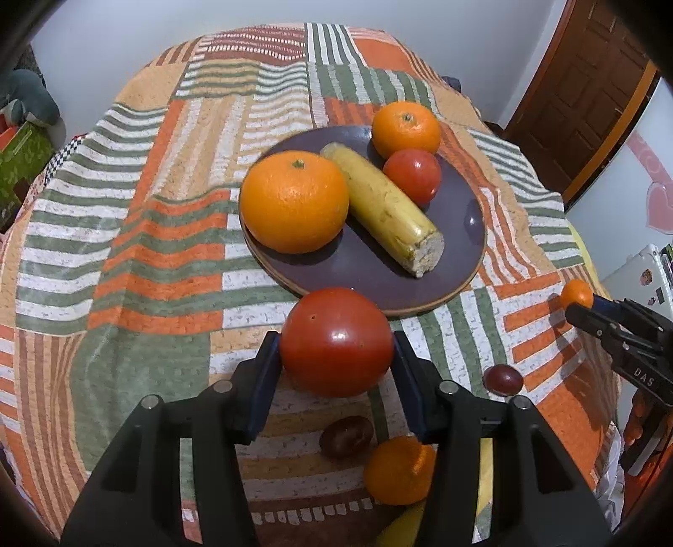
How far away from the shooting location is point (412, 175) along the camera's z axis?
0.17m

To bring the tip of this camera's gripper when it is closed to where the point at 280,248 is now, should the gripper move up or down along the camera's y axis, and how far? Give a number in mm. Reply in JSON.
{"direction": "up", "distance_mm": 48}

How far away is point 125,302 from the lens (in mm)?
121

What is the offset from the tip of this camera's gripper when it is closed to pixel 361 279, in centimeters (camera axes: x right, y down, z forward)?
(1.5, -3.0, 3.1)

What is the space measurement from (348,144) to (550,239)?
0.26 metres

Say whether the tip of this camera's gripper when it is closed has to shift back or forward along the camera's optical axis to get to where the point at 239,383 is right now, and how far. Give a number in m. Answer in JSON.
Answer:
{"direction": "back", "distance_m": 0.053}

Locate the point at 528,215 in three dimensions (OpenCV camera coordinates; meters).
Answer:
(0.217, -0.064, 0.231)

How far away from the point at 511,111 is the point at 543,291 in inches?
86.10

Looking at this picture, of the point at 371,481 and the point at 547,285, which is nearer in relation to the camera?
the point at 371,481

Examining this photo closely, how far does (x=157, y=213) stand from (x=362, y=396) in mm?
196

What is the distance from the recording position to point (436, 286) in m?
0.16

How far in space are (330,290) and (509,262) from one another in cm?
18.0

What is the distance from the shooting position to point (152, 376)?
0.11 m

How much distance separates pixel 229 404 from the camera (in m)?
0.07

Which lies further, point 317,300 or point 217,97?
point 217,97

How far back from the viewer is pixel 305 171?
13.5cm

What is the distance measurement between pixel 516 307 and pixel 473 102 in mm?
1974

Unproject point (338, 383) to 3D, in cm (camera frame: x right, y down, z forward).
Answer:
(0.0, 4.3, 9.2)

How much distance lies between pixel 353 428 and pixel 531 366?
137 millimetres

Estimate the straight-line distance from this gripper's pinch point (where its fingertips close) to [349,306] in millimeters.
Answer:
36

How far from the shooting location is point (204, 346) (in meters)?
0.13

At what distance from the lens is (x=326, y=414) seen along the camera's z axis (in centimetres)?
11.7

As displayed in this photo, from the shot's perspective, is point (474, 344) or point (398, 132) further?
point (398, 132)

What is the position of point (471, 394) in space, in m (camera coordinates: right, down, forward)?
(0.043, 0.040, 0.069)

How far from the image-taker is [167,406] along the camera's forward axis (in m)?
0.06

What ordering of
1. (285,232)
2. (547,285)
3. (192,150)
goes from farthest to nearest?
(192,150)
(547,285)
(285,232)

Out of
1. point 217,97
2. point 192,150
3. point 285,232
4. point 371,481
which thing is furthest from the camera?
point 217,97
